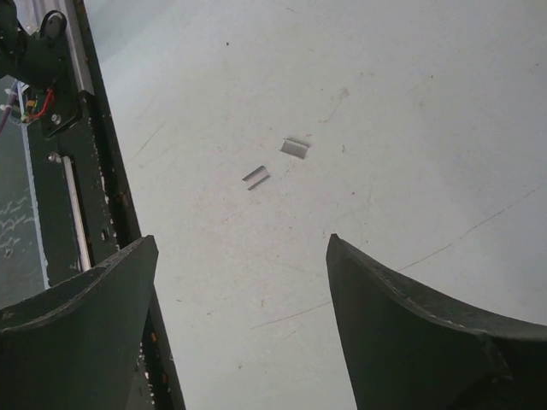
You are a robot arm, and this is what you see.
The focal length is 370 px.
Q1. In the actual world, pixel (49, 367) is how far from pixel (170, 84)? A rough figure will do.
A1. Estimated: 43 centimetres.

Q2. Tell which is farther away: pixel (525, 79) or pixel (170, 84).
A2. Pixel (170, 84).

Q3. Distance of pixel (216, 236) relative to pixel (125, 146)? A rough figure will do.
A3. 18 centimetres

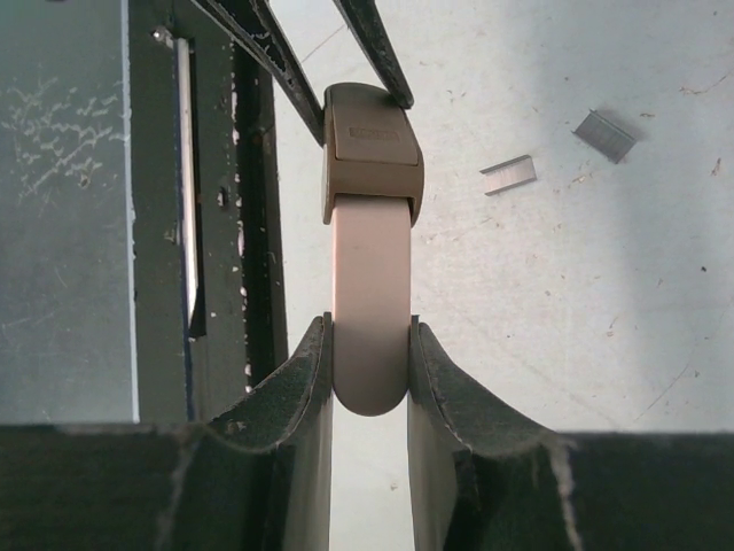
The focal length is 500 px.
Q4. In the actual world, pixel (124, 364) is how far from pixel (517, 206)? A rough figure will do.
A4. Estimated: 33 centimetres.

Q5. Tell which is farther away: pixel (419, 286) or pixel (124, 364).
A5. Pixel (124, 364).

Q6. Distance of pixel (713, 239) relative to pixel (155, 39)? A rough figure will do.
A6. 42 centimetres

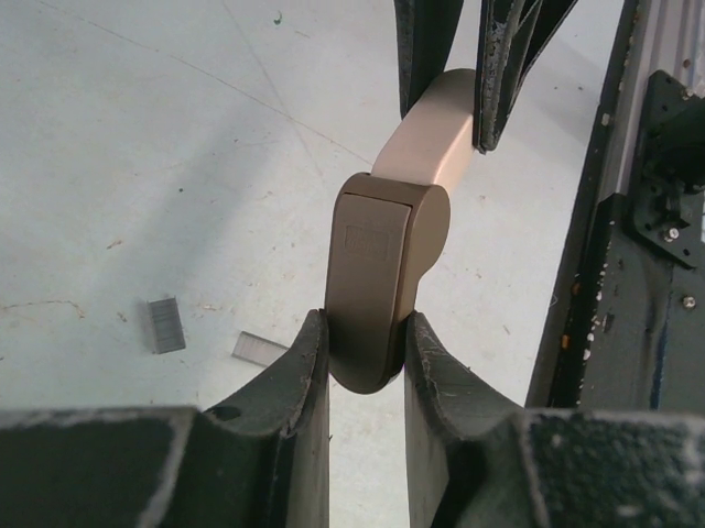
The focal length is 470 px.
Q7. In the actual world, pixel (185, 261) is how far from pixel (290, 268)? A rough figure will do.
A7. Estimated: 5 centimetres.

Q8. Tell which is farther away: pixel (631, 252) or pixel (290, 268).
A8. Pixel (631, 252).

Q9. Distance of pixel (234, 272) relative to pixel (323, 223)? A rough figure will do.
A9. 6 centimetres

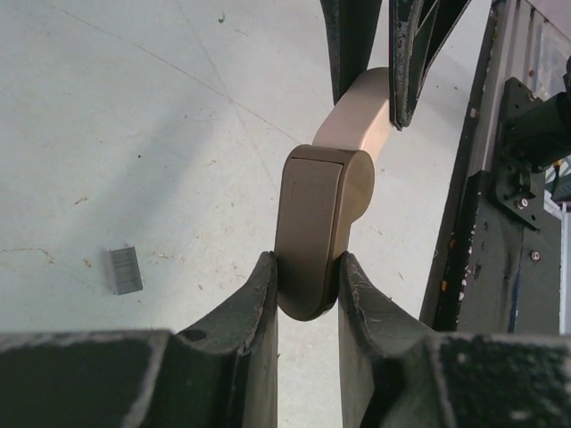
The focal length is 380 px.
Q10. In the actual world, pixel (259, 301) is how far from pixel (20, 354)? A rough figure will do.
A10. Estimated: 6 centimetres.

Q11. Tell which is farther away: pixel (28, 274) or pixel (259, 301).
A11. Pixel (28, 274).

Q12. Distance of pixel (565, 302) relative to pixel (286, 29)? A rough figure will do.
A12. 38 centimetres

